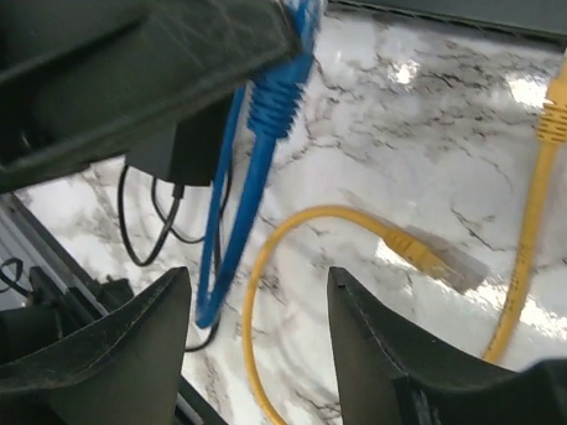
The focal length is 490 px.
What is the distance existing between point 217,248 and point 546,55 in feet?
0.71

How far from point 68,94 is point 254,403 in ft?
0.80

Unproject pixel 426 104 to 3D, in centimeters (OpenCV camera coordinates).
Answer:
(6.6, -5.0, 22.4)

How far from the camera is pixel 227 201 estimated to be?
32.5cm

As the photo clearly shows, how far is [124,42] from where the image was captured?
119 millimetres

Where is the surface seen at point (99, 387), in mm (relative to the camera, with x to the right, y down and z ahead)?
(-28, 26, 73)

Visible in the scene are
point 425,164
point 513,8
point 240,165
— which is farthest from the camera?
point 240,165

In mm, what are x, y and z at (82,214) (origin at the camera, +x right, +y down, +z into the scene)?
(-204, 2, 490)

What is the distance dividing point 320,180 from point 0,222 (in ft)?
1.95

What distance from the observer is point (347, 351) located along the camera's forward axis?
10.7 cm

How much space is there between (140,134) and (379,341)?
82mm

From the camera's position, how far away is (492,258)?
0.674ft

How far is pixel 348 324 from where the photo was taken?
10.4 cm

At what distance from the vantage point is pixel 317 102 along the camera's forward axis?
0.883ft

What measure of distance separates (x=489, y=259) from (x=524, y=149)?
48 millimetres

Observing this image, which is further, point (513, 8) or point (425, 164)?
point (425, 164)

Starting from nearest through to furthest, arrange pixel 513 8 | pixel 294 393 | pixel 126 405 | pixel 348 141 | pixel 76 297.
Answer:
pixel 126 405 → pixel 513 8 → pixel 348 141 → pixel 294 393 → pixel 76 297

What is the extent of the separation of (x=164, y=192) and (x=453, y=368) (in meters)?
0.33

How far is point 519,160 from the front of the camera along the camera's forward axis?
197 mm

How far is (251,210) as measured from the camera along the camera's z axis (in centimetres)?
13.5

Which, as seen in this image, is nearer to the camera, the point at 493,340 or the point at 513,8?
the point at 513,8

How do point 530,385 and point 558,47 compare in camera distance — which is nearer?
point 530,385

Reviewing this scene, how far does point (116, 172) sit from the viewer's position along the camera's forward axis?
1.429 feet
